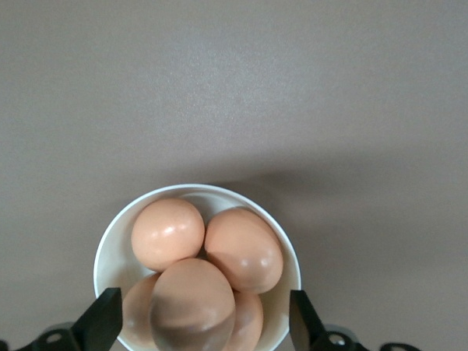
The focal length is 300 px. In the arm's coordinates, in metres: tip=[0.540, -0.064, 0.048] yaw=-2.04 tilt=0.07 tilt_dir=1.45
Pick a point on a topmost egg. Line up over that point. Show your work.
Topmost egg: at (191, 311)
Spot straight below the gripper: (208, 297)
Offset right in the picture ≈ -0.006 m
Offset up in the picture ≈ 0.004 m
Picture right, in the arm's axes = (cos(yaw), sin(yaw)) = (cos(-2.04), sin(-2.04)) = (-0.452, -0.892)
Picture up, in the arm's axes = (-sin(yaw), cos(yaw)) = (0.892, -0.452)
Move = offset right × picture right + offset up × picture up = -0.006 × (-0.452, -0.892) + 0.004 × (0.892, -0.452) = (0.006, 0.004) m
Target = tip + move = (0.540, -0.064) + (0.006, 0.004) = (0.546, -0.060) m
Length of the move = √(0.006² + 0.004²) = 0.007 m
Lined up before the move (within 0.02 m)? 0.007 < 0.02, so yes
